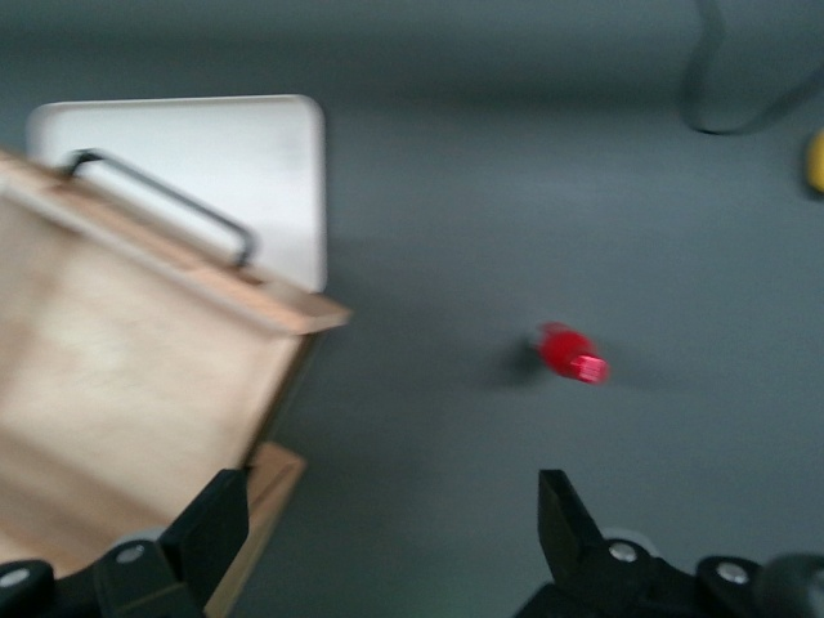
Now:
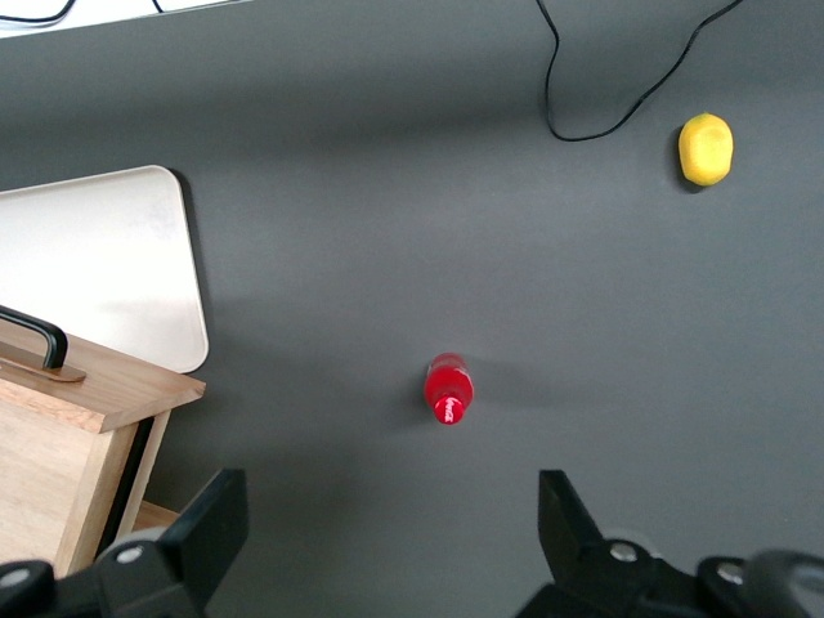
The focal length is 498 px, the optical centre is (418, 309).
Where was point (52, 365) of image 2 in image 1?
[239, 263]
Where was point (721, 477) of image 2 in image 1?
[794, 478]
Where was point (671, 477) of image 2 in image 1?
[746, 471]
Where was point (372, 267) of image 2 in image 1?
[494, 227]
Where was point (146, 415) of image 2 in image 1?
[324, 327]
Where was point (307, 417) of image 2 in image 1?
[406, 364]
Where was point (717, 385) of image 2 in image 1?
[806, 390]
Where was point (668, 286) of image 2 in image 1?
[776, 288]
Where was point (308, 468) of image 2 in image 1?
[399, 413]
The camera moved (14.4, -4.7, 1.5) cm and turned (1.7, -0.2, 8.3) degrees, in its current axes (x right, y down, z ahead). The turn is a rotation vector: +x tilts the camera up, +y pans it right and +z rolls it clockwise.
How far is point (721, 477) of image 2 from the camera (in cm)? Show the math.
In image 1: (794, 478)
Lens distortion: small
Without the rotation = (794, 478) rotated by (-1.7, 0.2, -8.3) degrees = (822, 438)
Parallax in x = 822 - 721 = 101 px
Pixels from centre = 822 - 418 = 404 px
Depth = (focal length · move right - pixels from centre · move ahead) / parallax = (498 · 14.4 - 404 · 1.5) / 101 = (7171.2 - 606) / 101 = 6565.2 / 101 = 65.0 cm
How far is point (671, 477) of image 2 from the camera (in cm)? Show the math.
In image 1: (746, 471)
Lens distortion: small
Without the rotation = (746, 471) rotated by (-1.7, 0.2, -8.3) degrees = (773, 438)
Parallax in x = 773 - 671 = 102 px
Pixels from centre = 773 - 418 = 355 px
Depth = (focal length · move right - pixels from centre · move ahead) / parallax = (498 · 14.4 - 355 · 1.5) / 102 = (7171.2 - 532.5) / 102 = 6638.7 / 102 = 65.1 cm
